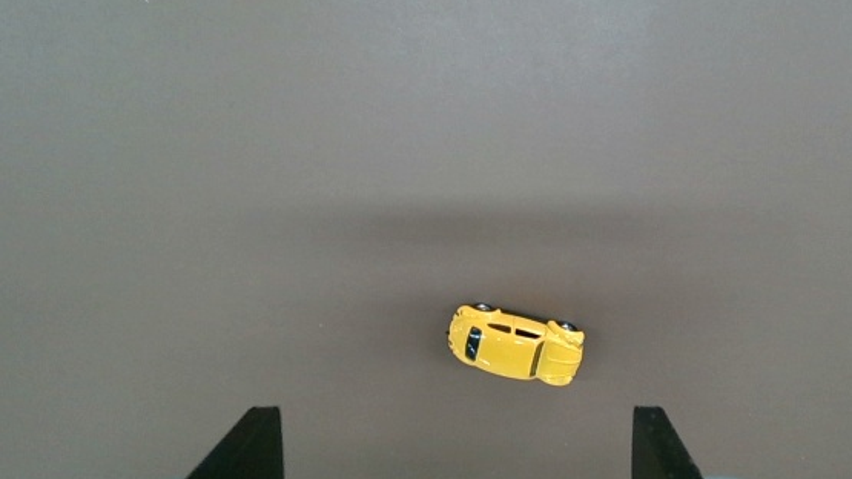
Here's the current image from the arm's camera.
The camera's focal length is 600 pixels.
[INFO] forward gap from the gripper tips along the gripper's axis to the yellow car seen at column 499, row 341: 275 mm
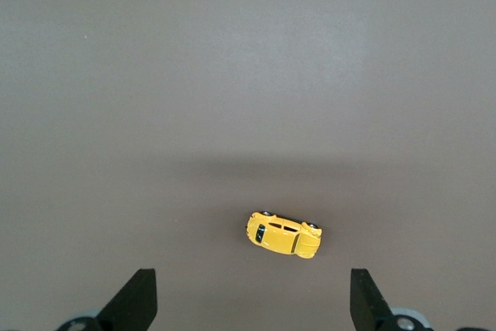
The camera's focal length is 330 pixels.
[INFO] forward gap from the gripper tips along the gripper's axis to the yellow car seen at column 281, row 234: 274 mm
